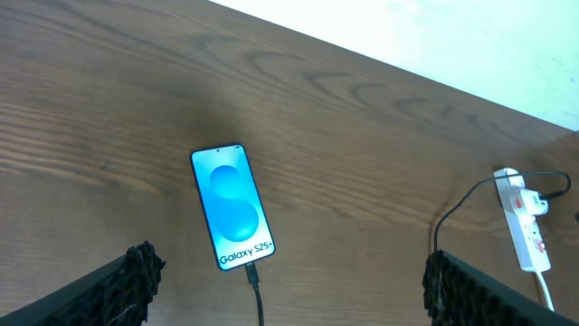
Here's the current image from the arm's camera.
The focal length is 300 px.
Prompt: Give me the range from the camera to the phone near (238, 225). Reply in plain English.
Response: In camera coordinates, the phone near (238, 225) has a depth of 36.8 cm.

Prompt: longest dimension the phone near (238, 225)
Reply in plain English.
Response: The true length of the phone near (238, 225), not its pixel size, is 15.4 cm.

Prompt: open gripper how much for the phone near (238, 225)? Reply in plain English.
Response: The true width of the phone near (238, 225) is 7.2 cm.

